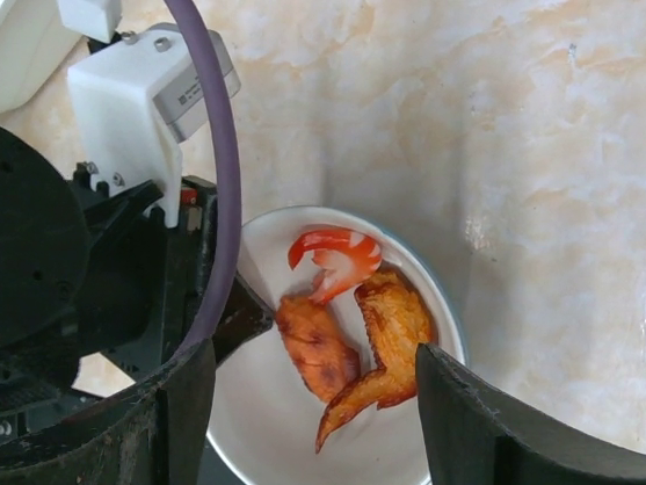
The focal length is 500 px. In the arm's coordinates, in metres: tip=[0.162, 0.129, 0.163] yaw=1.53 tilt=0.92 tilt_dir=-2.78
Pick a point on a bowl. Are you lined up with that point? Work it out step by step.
Bowl: at (342, 484)
Going straight down, the gripper lands at: (432, 310)
Gap right in the image ≈ -0.037 m
Gap up in the image ≈ -0.091 m
Image right, in the arm's axes = (cos(yaw), sin(yaw)) = (cos(1.53), sin(1.53)) = (0.041, 0.999)
Image up, in the arm's axes = (-sin(yaw), cos(yaw)) = (-0.999, 0.041)
Move = gap right × image right + gap up × image up = -0.037 × (0.041, 0.999) + (-0.091) × (-0.999, 0.041) = (0.089, -0.041) m
Target = tip + move = (0.162, 0.129) + (0.089, -0.041) = (0.251, 0.088) m
Length of the move = √(0.089² + (-0.041)²) = 0.098 m
Lined up (within 0.02 m)? 0.098 ≥ 0.02, so no
